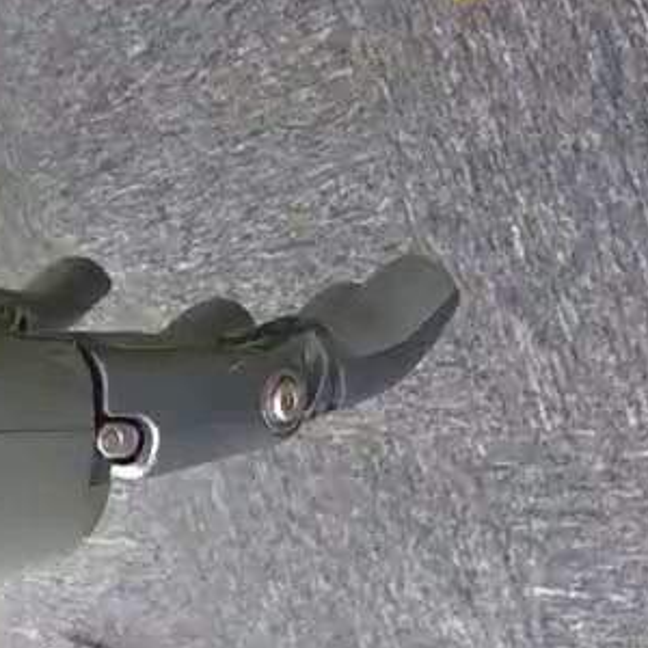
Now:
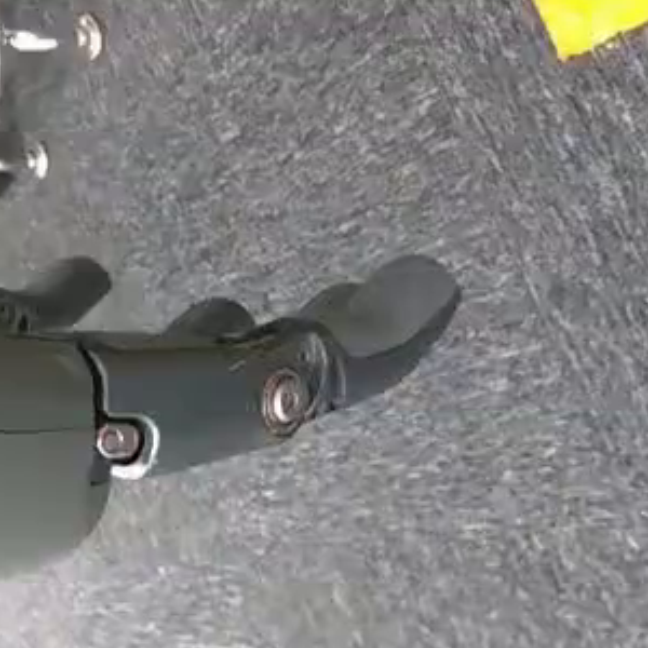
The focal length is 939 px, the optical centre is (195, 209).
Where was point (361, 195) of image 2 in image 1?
[259, 116]
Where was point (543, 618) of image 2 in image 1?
[398, 516]
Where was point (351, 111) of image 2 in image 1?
[255, 33]
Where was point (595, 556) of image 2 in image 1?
[447, 461]
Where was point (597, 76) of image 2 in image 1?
[483, 17]
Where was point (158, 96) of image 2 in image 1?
[69, 5]
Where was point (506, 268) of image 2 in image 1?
[388, 194]
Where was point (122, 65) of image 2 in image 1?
out of view
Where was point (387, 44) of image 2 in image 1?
out of view
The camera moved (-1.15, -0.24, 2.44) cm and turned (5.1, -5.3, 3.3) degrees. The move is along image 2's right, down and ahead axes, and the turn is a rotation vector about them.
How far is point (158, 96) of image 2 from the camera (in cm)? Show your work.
In image 1: (69, 5)
Lens distortion: small
With the camera's turn undone = (69, 5) rotated by (-5.1, 5.3, -3.3) degrees = (149, 97)
Disparity in x = 149 − 158 = -9 px, too small to triangulate
Depth by eye ≈ 95.3 cm
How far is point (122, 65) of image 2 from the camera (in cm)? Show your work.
In image 1: out of view, so can't triangulate
Depth by eye ≈ 98.5 cm
